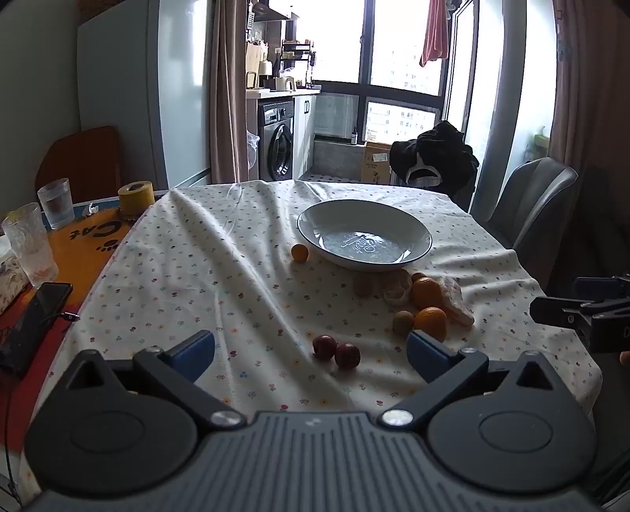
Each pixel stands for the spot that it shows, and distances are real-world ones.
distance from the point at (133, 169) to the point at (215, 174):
43 centimeters.
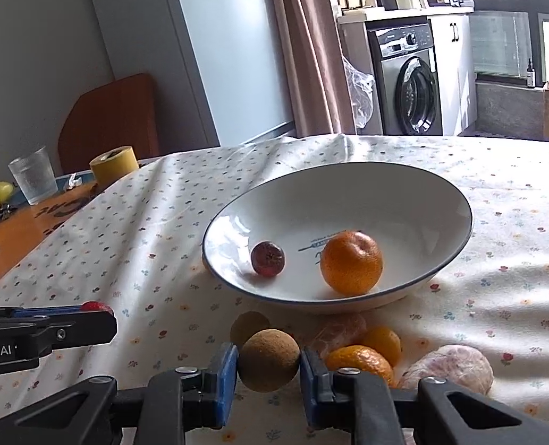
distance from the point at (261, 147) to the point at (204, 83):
56 centimeters.
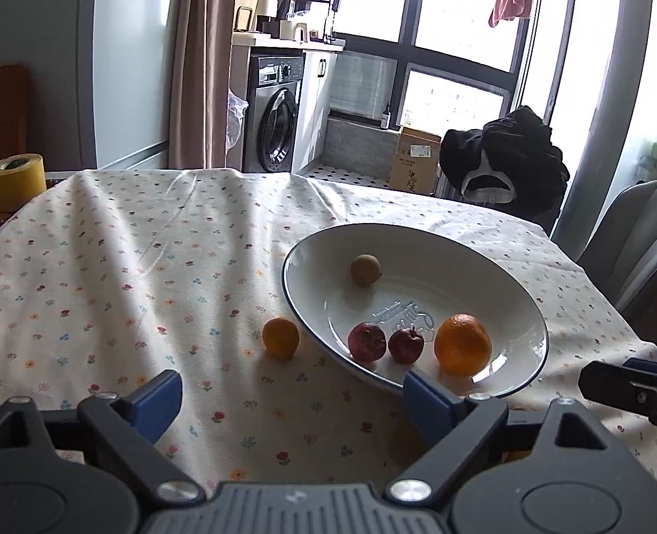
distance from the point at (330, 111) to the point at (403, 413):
292 centimeters.
